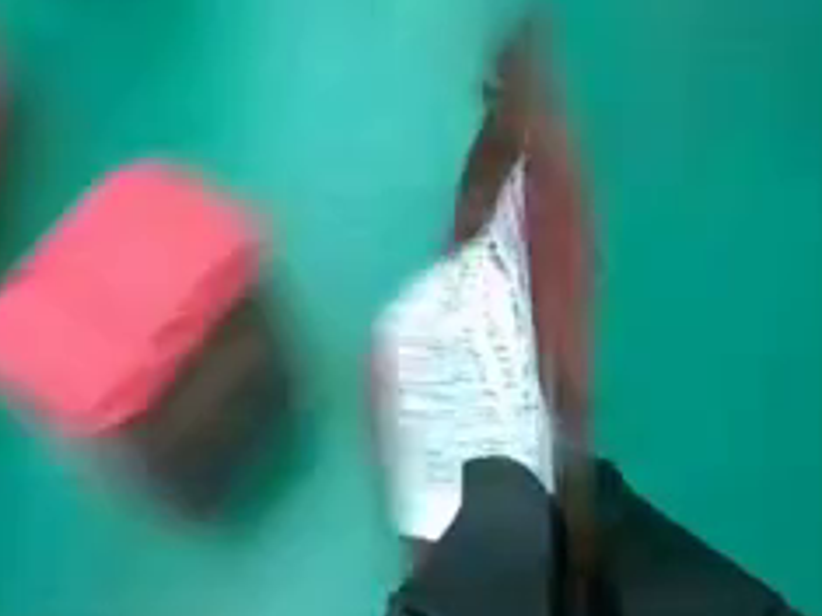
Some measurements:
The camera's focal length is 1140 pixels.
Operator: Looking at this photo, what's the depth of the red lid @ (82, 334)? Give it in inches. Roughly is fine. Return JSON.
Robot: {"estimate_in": 11}
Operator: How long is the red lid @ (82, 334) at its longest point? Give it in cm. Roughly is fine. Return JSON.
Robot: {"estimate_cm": 7}
